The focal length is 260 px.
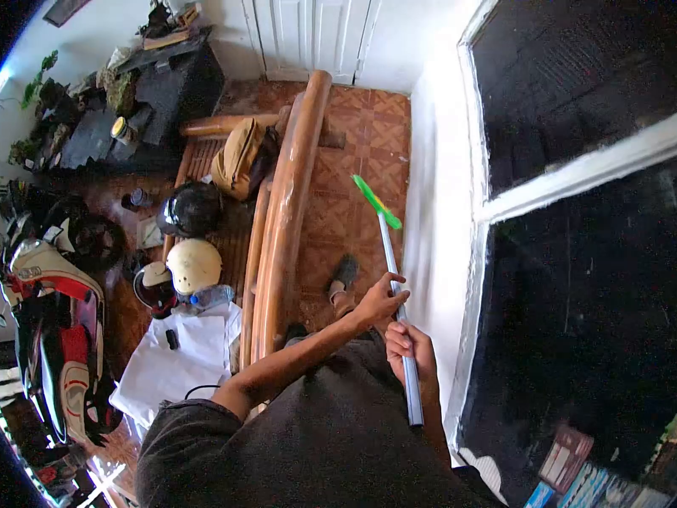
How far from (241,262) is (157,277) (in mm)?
405

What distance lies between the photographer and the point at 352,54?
4.039ft

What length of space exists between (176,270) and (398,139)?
145.4 centimetres

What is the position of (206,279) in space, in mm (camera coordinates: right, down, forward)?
(-542, 104, 969)

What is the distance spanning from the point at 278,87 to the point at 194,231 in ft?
3.61

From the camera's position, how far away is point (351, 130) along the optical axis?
1476 mm

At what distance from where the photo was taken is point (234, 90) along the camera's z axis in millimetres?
1388

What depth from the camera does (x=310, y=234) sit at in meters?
1.38

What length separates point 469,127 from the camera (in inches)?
30.46

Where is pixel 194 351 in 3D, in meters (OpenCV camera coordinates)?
(-0.722, 0.478, 1.087)

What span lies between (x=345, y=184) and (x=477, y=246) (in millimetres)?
902

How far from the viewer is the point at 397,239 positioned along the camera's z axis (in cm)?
148.9

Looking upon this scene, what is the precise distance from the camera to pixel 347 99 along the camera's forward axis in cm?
148.1

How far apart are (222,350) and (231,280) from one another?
0.34 meters

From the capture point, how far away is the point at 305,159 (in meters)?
0.84

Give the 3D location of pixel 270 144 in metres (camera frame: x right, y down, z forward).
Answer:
(-0.295, -0.461, 1.007)

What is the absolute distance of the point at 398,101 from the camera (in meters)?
1.53
